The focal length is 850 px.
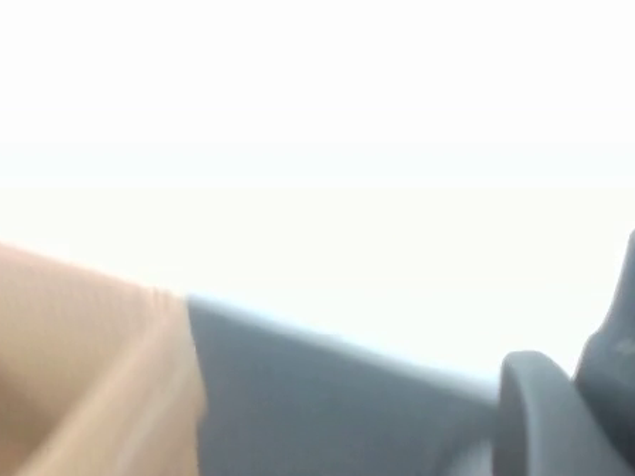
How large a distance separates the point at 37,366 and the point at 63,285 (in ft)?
0.236

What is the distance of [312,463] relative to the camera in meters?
0.526

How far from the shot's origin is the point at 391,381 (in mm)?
554

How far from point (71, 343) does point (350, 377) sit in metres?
0.181

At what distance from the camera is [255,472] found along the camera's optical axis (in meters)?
0.526

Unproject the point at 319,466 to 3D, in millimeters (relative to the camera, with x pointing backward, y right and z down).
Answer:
(-525, 1, 141)

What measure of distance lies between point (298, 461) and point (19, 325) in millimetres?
205

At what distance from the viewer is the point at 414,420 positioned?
537 mm

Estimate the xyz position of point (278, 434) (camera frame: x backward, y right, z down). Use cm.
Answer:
(-54.3, -2.5, 12.6)

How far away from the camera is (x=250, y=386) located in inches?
22.29

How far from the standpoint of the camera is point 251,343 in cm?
57.8

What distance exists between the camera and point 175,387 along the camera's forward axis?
48.6 centimetres

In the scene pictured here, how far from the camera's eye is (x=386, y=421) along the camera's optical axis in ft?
1.768

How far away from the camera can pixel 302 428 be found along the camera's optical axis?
1.784 ft

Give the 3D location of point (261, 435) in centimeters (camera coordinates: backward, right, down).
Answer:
(-54.3, -3.6, 12.7)
